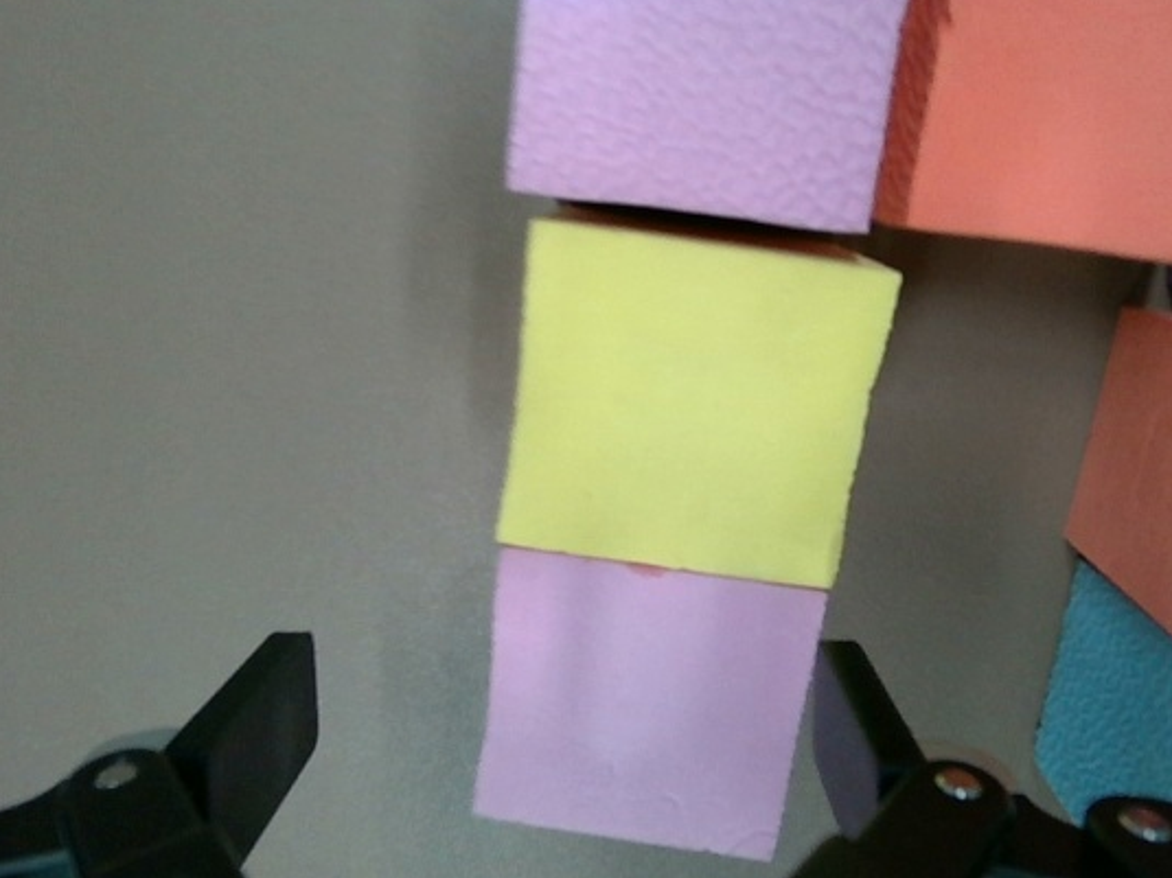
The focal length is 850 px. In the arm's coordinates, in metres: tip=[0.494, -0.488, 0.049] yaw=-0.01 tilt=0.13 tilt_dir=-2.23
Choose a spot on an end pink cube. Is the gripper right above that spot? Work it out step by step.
End pink cube: pixel (647, 708)
Spot straight below the gripper: (566, 684)
Error right in the image ≈ 0.015 m
Error up in the image ≈ -0.004 m
Image right, in the arm's axes = (cos(yaw), sin(yaw)) = (cos(-0.01), sin(-0.01)) = (1.000, -0.010)
Image up, in the arm's axes = (-sin(yaw), cos(yaw)) = (0.010, 1.000)
Move = error right × image right + error up × image up = 0.015 × (1.000, -0.010) + (-0.004) × (0.010, 1.000) = (0.015, -0.004) m
Target = tip + move = (0.494, -0.488) + (0.015, -0.004) = (0.509, -0.492) m
Length of the move = √(0.015² + (-0.004)²) = 0.016 m
Lined up (within 0.02 m)? 0.016 < 0.02, so yes
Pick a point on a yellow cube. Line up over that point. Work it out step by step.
Yellow cube: pixel (691, 399)
Spot straight below the gripper: (566, 684)
Error right in the image ≈ 0.023 m
Error up in the image ≈ 0.057 m
Image right, in the arm's axes = (cos(yaw), sin(yaw)) = (cos(-0.01), sin(-0.01)) = (1.000, -0.010)
Image up, in the arm's axes = (-sin(yaw), cos(yaw)) = (0.010, 1.000)
Move = error right × image right + error up × image up = 0.023 × (1.000, -0.010) + 0.057 × (0.010, 1.000) = (0.024, 0.057) m
Target = tip + move = (0.494, -0.488) + (0.024, 0.057) = (0.518, -0.431) m
Length of the move = √(0.024² + 0.057²) = 0.062 m
Lined up before moving (within 0.02 m)? 0.062 ≥ 0.02, so no
